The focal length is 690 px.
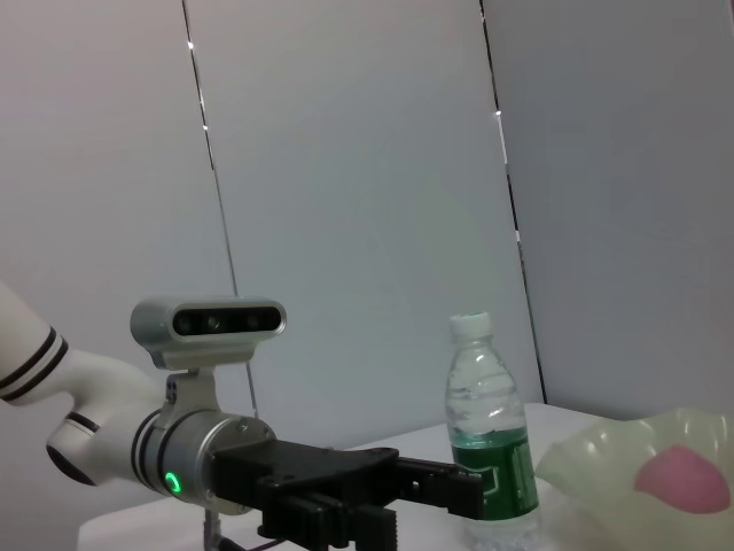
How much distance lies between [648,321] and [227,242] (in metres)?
0.499

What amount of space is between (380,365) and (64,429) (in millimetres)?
529

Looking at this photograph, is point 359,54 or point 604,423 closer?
point 604,423

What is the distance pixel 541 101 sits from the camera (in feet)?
2.884

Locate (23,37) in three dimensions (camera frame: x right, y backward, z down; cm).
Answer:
(-39.6, -79.0, -27.1)

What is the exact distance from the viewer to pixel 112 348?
2.663 ft

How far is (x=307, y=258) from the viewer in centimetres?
88.9

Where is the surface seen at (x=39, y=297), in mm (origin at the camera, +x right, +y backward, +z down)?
(-377, -789, 23)

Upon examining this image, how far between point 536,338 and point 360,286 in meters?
0.269

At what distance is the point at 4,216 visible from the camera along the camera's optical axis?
779 millimetres

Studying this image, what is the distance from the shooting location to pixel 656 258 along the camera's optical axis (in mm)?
740

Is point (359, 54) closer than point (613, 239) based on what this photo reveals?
No

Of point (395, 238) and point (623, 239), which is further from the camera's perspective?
point (395, 238)

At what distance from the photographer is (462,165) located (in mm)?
957

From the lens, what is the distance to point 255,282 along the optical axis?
2.846 ft

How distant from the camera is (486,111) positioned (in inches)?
38.15

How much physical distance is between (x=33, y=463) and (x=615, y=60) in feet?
2.514

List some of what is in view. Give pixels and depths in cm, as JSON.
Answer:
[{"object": "bottle", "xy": [492, 441], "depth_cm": 50.7}]
